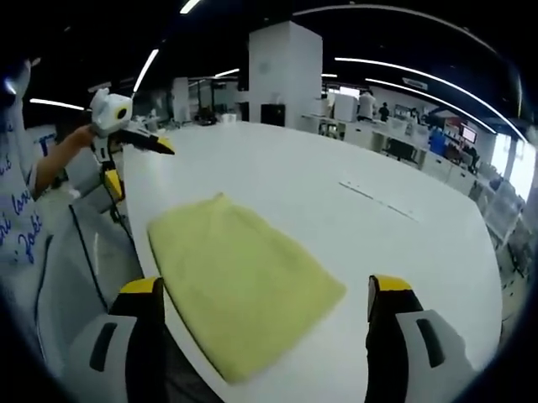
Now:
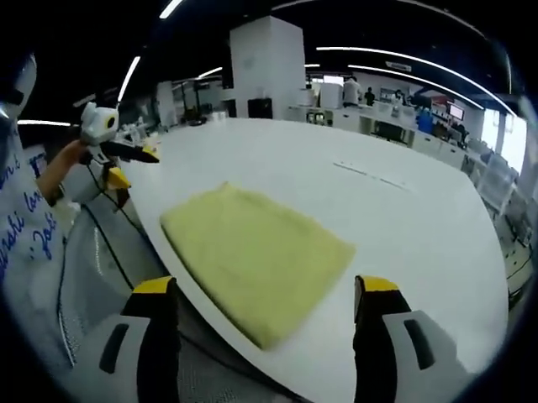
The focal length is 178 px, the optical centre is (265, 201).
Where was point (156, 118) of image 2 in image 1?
[170, 113]
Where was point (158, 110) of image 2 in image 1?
[172, 105]
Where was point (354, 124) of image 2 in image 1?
[366, 139]
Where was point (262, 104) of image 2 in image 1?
[275, 110]
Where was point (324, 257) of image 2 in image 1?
[309, 295]
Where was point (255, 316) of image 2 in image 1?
[223, 348]
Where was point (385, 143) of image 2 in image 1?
[395, 162]
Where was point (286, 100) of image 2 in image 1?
[299, 108]
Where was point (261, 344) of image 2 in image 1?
[228, 378]
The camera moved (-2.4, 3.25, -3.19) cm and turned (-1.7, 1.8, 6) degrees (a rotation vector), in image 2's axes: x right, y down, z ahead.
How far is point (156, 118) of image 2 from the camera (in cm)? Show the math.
In image 1: (170, 113)
Lens distortion: too large to triangulate
Estimated depth ≈ 477.8 cm
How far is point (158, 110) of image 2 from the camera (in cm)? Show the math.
In image 1: (172, 105)
Lens distortion: too large to triangulate
Estimated depth ≈ 470.4 cm
